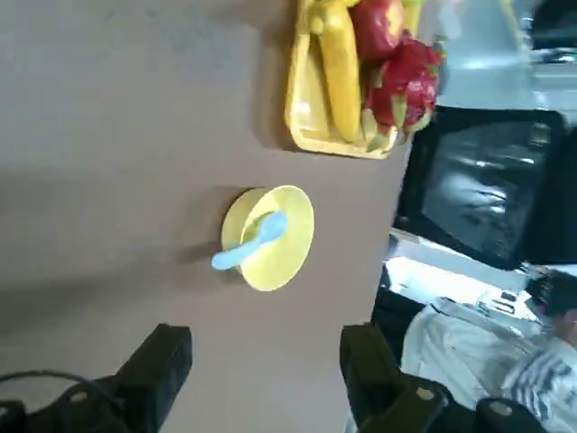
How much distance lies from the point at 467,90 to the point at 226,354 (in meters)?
3.961

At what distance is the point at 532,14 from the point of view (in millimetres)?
4241

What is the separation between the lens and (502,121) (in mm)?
1108

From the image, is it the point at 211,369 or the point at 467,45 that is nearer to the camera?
the point at 211,369

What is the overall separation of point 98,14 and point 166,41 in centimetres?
5.2

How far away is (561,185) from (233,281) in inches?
42.20

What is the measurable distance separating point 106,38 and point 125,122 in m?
0.060

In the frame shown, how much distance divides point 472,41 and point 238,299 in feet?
12.883

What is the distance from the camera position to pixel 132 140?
282 mm

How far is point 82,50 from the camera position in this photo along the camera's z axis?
24.1 centimetres

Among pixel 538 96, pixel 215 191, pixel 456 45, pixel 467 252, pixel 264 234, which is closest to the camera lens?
pixel 215 191

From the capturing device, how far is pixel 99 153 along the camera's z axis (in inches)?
10.46

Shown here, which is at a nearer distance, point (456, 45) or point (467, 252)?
point (467, 252)

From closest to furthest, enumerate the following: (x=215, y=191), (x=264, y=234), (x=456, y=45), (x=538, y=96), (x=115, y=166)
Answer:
(x=115, y=166) → (x=215, y=191) → (x=264, y=234) → (x=456, y=45) → (x=538, y=96)

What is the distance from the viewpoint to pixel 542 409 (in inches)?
36.24

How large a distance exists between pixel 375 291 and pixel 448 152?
0.670 meters

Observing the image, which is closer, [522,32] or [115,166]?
[115,166]

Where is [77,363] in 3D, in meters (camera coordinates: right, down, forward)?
(-0.180, 0.121, 0.291)

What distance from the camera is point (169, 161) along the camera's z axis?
1.026 feet

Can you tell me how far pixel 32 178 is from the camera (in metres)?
0.237

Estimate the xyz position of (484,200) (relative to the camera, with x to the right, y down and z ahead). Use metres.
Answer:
(0.628, -0.063, 1.126)

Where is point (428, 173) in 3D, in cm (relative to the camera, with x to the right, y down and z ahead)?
(47.1, -16.0, 119.3)

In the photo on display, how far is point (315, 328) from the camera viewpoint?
58.7 centimetres
